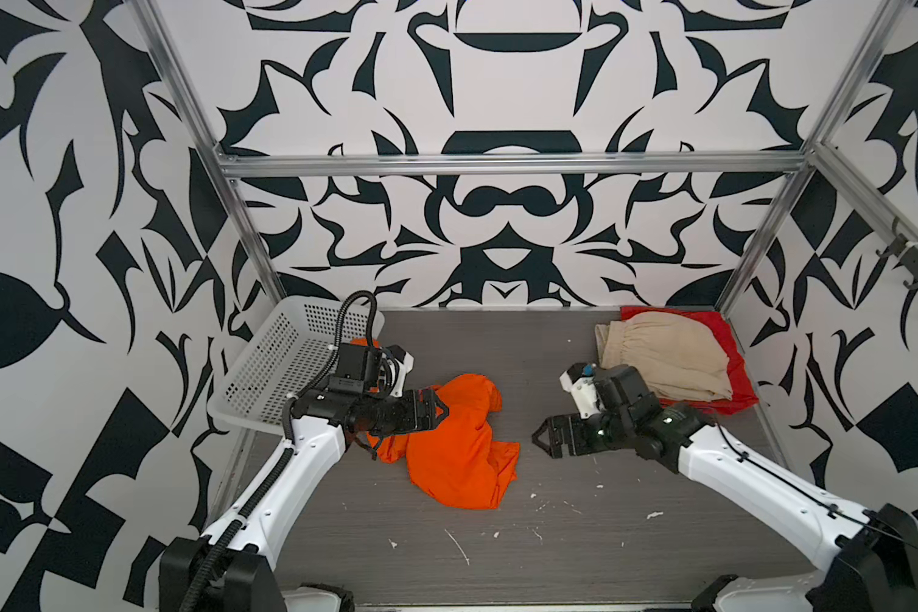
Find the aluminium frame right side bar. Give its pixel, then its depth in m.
(887, 214), 0.760 m
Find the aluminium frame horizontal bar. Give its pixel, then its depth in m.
(672, 156), 0.974 m
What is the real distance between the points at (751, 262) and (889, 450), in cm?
53.7
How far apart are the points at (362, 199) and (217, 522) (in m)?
0.787
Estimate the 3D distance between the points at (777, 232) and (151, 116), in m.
1.289
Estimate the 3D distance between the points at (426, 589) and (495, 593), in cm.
12.2
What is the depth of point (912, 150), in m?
0.735
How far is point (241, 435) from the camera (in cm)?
105.7
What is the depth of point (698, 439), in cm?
55.9
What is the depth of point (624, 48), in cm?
80.9
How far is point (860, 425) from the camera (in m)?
0.830
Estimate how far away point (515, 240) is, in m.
1.127
